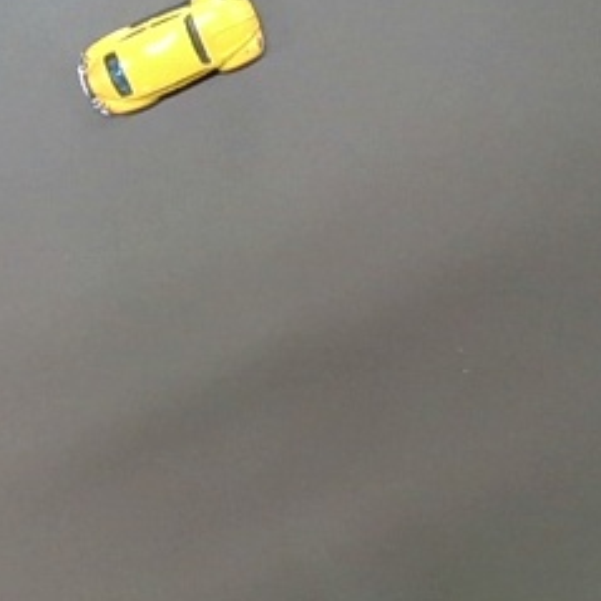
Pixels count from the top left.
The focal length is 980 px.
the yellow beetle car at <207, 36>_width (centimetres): 4
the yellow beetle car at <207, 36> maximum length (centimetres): 11
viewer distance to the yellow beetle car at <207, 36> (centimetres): 56
